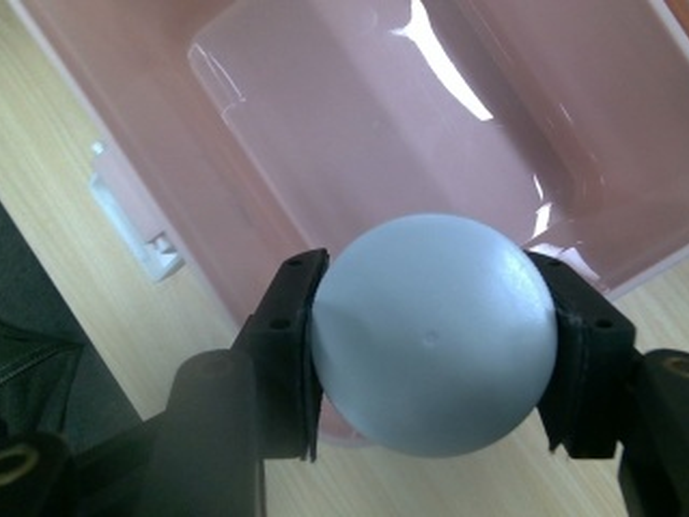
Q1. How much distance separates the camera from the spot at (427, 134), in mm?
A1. I'd estimate 256mm.

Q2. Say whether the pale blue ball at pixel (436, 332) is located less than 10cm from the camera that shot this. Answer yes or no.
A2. yes

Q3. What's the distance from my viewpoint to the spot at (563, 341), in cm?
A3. Roughly 7.6cm.

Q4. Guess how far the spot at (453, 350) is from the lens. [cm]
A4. About 7.6cm from the camera.

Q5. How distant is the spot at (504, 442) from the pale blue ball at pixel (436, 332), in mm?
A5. It's about 228mm.

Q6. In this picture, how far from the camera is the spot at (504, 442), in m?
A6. That's 0.267m.

